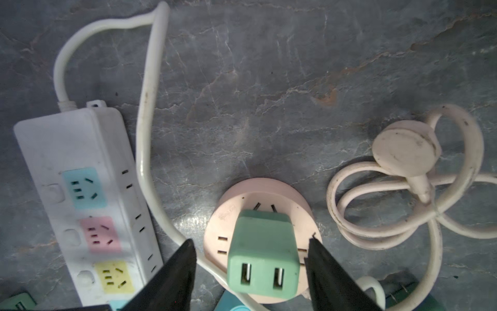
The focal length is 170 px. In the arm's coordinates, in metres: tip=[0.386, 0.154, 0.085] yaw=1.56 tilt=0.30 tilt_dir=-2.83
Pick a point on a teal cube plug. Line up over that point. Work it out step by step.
Teal cube plug: pixel (263, 255)
Where the gripper would land: (250, 246)
Offset right in the image: about 0.007 m
Offset up in the image: about -0.002 m
Image right, in the arm's axes = (cos(yaw), sin(yaw)) = (cos(1.56), sin(1.56)) = (0.011, 1.000)
Image up, in the arm's axes = (-sin(yaw), cos(yaw)) = (-1.000, 0.011)
Move = offset right * image right + offset up * image up = 0.007 * (0.011, 1.000) + (-0.002) * (-1.000, 0.011) = (0.002, 0.007) m
Goal = tip + move = (0.386, 0.154) + (0.002, 0.007) = (0.388, 0.161) m
Length of the move = sqrt(0.002^2 + 0.007^2) = 0.007 m
Lined up to begin with (within 0.02 m)? 0.007 < 0.02, so yes
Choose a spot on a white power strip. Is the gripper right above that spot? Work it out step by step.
White power strip: pixel (75, 145)
Where the gripper would land: (250, 246)
Offset right in the image: about -0.150 m
Offset up in the image: about 0.045 m
Image right, in the arm's axes = (cos(yaw), sin(yaw)) = (cos(1.56), sin(1.56)) = (0.011, 1.000)
Image up, in the arm's axes = (-sin(yaw), cos(yaw)) = (-1.000, 0.011)
Move = offset right * image right + offset up * image up = -0.150 * (0.011, 1.000) + 0.045 * (-1.000, 0.011) = (-0.047, -0.150) m
Goal = tip + move = (0.386, 0.154) + (-0.047, -0.150) = (0.339, 0.004) m
Length of the move = sqrt((-0.047)^2 + (-0.150)^2) = 0.157 m
Lined up (within 0.02 m)? 0.157 >= 0.02, so no
